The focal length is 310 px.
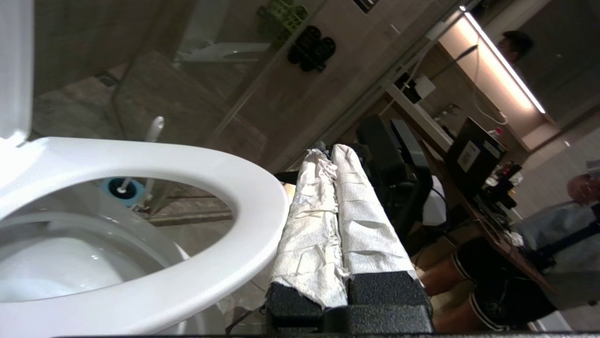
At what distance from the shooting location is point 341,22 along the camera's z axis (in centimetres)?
158.0

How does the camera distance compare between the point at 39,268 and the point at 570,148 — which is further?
the point at 570,148

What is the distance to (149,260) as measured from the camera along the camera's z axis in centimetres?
55.2

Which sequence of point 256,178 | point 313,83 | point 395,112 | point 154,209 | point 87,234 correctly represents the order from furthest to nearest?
point 313,83, point 395,112, point 154,209, point 87,234, point 256,178

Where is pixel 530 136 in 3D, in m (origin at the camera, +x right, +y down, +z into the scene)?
(1.221, -0.200, 1.642)

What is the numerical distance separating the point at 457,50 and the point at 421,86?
0.234 m

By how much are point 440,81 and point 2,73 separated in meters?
1.594

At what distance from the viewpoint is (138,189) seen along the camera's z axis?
2.971 ft

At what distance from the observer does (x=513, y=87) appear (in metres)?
1.507

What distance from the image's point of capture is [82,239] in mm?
517

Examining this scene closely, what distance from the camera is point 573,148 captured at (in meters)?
1.510

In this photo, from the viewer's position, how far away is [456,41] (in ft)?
4.642

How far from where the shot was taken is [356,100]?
49.74 inches

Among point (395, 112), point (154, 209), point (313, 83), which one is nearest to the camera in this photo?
point (154, 209)

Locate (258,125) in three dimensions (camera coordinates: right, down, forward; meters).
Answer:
(-0.284, -0.311, 1.958)

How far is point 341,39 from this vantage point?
162.3 cm

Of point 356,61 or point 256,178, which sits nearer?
point 256,178

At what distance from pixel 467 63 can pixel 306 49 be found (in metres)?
0.801

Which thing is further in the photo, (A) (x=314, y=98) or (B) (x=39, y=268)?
(A) (x=314, y=98)

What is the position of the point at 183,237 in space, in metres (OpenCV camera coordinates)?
(-0.428, 0.227, 1.096)

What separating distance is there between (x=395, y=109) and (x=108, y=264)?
113.9 centimetres

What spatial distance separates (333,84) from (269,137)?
20.60 inches

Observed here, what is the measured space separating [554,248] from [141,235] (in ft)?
4.388
